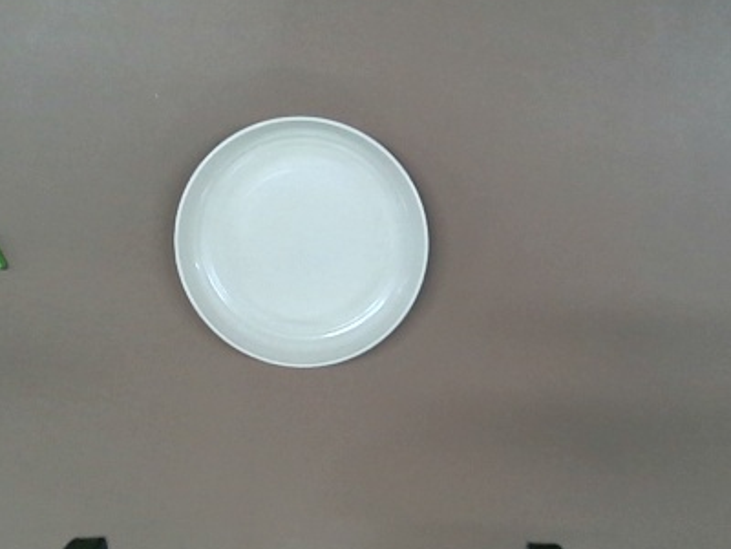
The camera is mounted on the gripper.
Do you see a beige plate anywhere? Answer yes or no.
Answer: Yes.
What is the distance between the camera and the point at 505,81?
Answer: 554 millimeters.
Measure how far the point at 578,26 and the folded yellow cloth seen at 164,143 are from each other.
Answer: I can't find the folded yellow cloth in this picture.
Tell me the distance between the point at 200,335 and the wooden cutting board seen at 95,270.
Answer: I can't find the wooden cutting board in this picture.
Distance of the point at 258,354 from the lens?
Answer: 580 millimeters.
